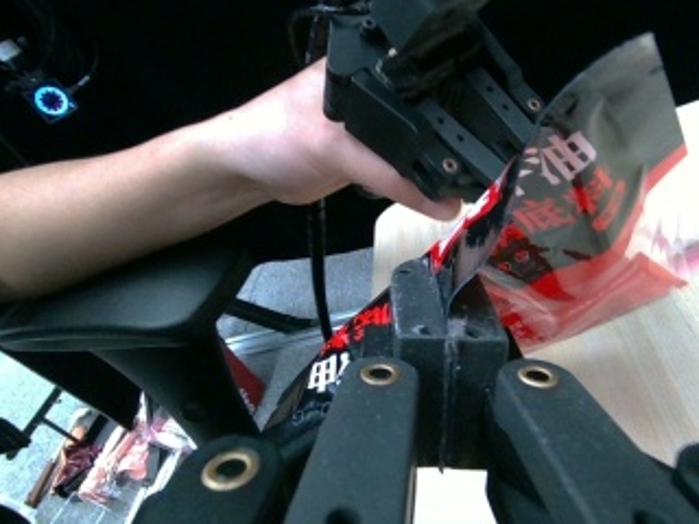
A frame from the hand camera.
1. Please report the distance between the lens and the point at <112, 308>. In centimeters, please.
30.8 centimeters.
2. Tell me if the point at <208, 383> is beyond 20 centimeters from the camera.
Yes.
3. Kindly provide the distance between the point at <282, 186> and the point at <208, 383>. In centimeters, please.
18.0 centimeters.
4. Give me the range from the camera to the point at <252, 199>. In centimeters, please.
29.3 centimeters.
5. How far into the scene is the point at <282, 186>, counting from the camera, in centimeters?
25.9 centimeters.
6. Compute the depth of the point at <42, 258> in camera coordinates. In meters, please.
0.319 meters.
